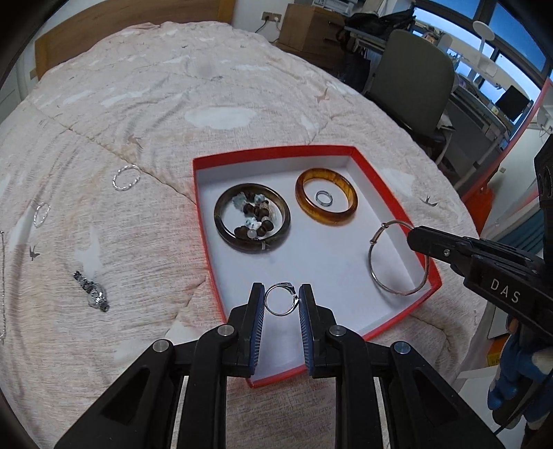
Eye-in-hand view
**Question:** Find the depth of the office chair seen at <411, 79>. Tell me briefly.
**Answer:** 24.4 inches from the camera.

**Question:** What distance separates point <253, 62> from the office chair seen at <411, 79>? Tell me briefly.
**Answer:** approx 27.5 inches

**Question:** I'm checking: point <185, 63> further than 30 inches from the camera?
**Answer:** No

**Question:** Tell me which of point <129, 106> and point <329, 259> sits nearer to the lens. Tell me briefly.
**Answer:** Point <329, 259> is closer to the camera.

**Question:** What depth would a depth sensor at the camera report for point <253, 62>? Tell me briefly.
**Answer:** Looks like 19.4 inches.

**Question:** For the log: distance between point <193, 331> and point <129, 106>? Tell me briefly.
**Answer:** Around 16.0 inches.

**Question:** How far does point <193, 331> lie from the point of view of this shot? Tell me briefly.
**Answer:** It's roughly 5.7 inches from the lens.

